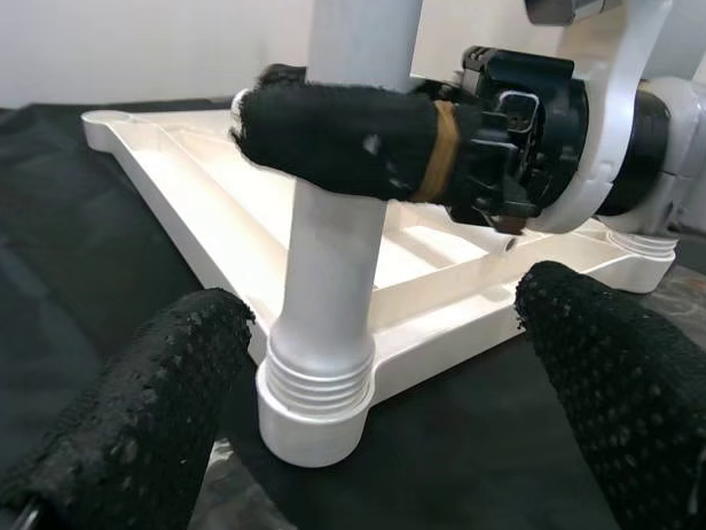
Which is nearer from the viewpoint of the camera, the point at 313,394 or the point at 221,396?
the point at 221,396

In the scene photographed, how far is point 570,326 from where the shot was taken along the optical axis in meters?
0.083

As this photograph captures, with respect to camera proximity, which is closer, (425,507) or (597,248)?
(425,507)

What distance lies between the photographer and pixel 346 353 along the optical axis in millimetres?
204

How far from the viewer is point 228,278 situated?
267 millimetres

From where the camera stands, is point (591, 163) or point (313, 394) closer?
point (591, 163)

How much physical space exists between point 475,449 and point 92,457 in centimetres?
22.7

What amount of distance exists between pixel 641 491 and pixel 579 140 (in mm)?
110

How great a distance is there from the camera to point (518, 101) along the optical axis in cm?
13.8

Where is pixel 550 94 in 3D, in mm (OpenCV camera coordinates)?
(60, -52, 141)

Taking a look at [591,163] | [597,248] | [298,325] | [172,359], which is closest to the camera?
[172,359]

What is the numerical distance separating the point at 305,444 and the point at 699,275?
47.1 cm

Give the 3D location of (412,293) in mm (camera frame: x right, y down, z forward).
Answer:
(34, 16, 272)

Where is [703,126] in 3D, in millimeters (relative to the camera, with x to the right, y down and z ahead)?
(111, -44, 146)

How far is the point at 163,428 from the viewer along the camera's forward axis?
6.4cm

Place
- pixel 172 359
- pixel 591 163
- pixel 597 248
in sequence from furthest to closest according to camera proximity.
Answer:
pixel 597 248, pixel 591 163, pixel 172 359

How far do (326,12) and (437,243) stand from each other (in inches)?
11.69

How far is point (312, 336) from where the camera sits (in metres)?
0.199

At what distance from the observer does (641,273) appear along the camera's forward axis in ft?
1.334

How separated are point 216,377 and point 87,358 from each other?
22.3cm

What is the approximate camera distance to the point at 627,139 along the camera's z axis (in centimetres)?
14.2

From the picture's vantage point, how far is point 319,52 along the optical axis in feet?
0.479

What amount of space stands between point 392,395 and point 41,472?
0.226 m
